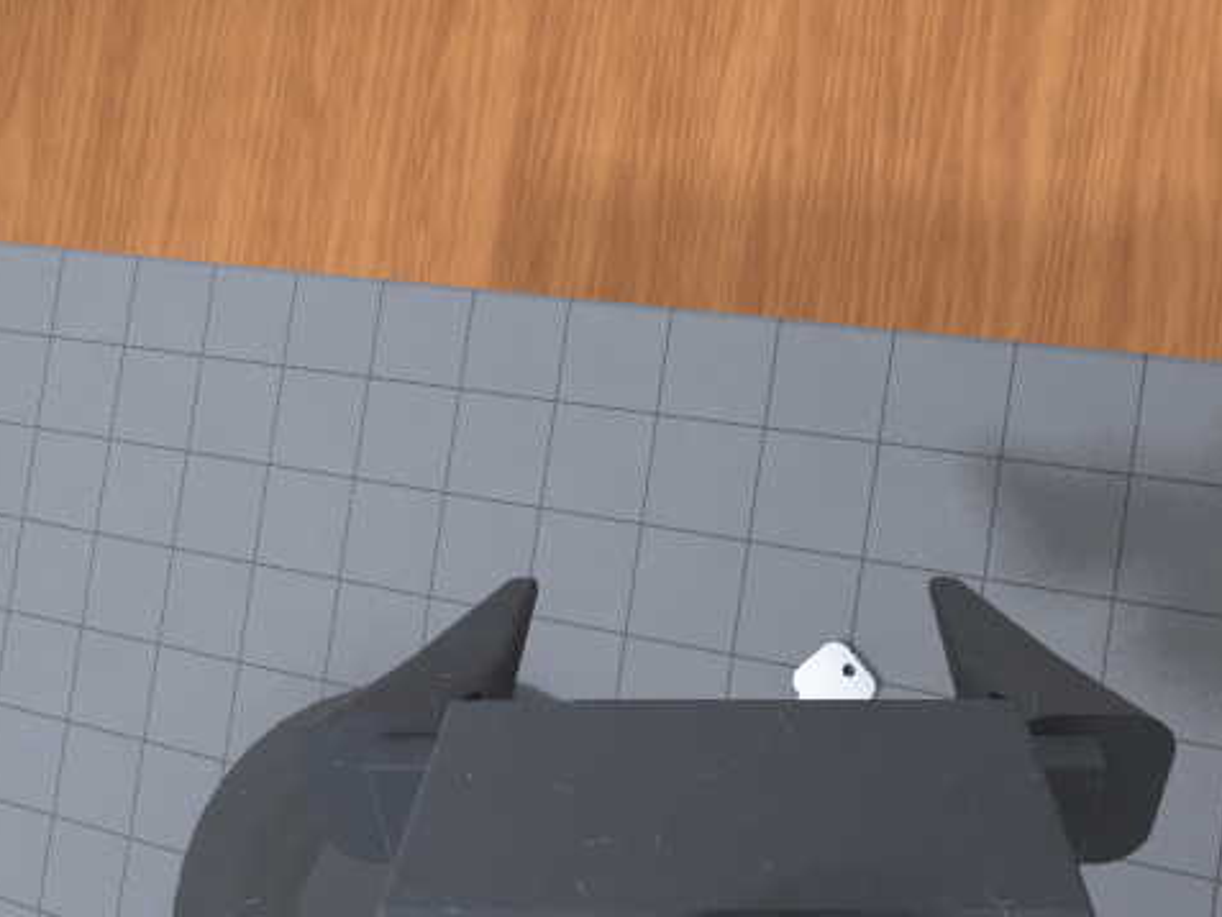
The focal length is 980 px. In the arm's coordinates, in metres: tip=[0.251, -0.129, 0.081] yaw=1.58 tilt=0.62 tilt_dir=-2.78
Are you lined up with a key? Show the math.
Key: pixel (833, 677)
Spot straight below the gripper: (830, 554)
Offset right in the picture ≈ 0.001 m
Offset up in the picture ≈ -0.036 m
Picture right, in the arm's axes = (cos(yaw), sin(yaw)) = (cos(1.58), sin(1.58)) = (-0.009, 1.000)
Picture up, in the arm's axes = (-sin(yaw), cos(yaw)) = (-1.000, -0.009)
Move = offset right * picture right + offset up * picture up = 0.001 * (-0.009, 1.000) + (-0.036) * (-1.000, -0.009) = (0.036, 0.001) m
New position = tip + move = (0.251, -0.129) + (0.036, 0.001) = (0.287, -0.128) m
Distance to move = sqrt(0.036^2 + 0.001^2) = 0.036 m
Lined up (within 0.02 m)? 0.036 >= 0.02, so no
